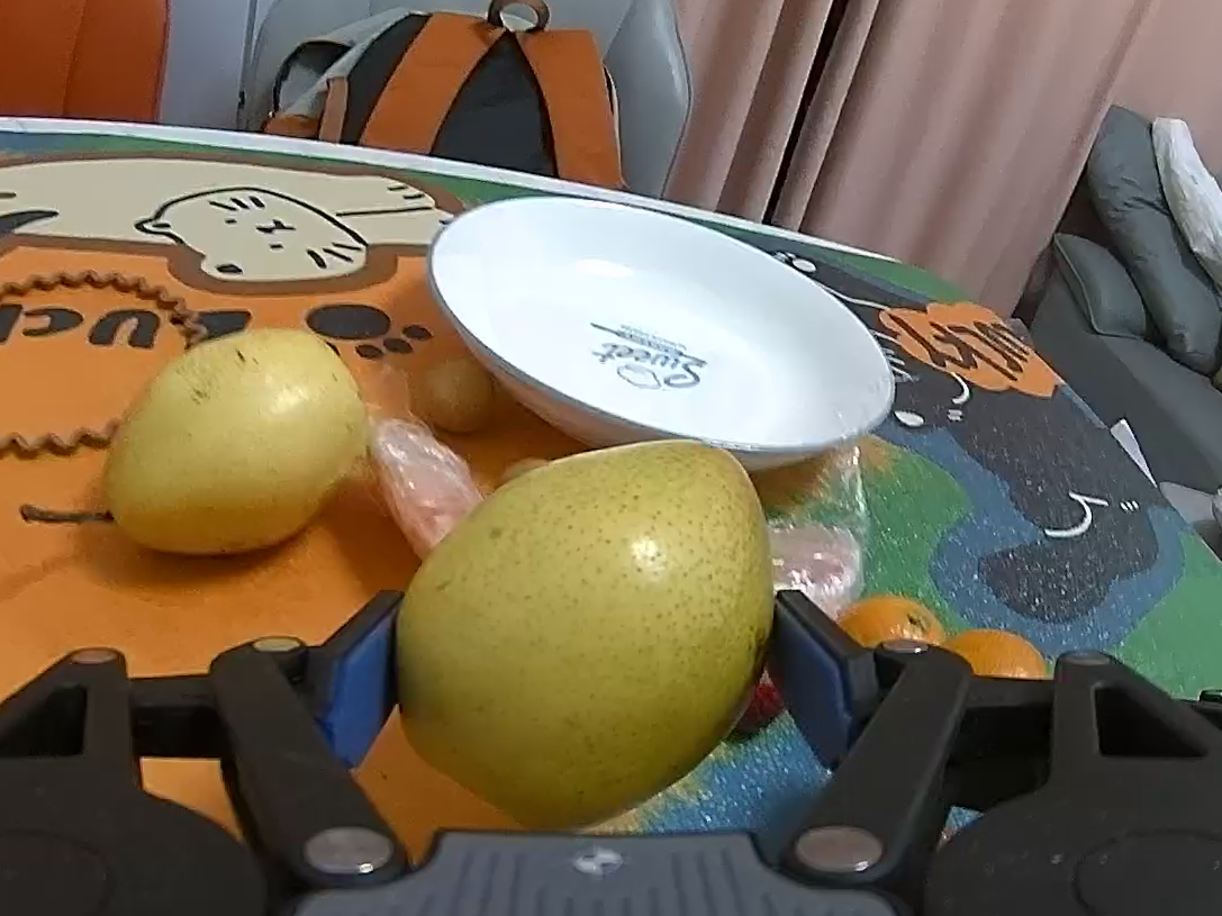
Input: Would you mind estimating how wide the big green pear at [587, 625] is? Use a full sentence.
Output: The physical width of the big green pear at [587, 625] comes out to 61 mm.
Input: Could you check which is nearer to the camera, the big green pear at [587, 625] or the table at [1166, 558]? Use a full sentence.
Output: Of the big green pear at [587, 625] and the table, the one in front from the camera's view is the big green pear.
Input: I need to know which is nearer the camera, the yellow pear at [233, 445] or the white plate. Use a full sentence.
Output: Between the white plate and the yellow pear at [233, 445], the nearer to the camera turns out to be the yellow pear.
